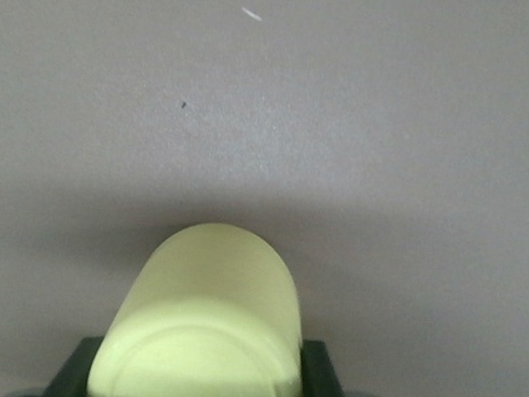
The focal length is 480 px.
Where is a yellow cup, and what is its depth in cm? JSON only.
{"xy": [194, 385], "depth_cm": 12.2}
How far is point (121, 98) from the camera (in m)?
0.20
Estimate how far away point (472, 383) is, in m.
0.20
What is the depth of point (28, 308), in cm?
20.3
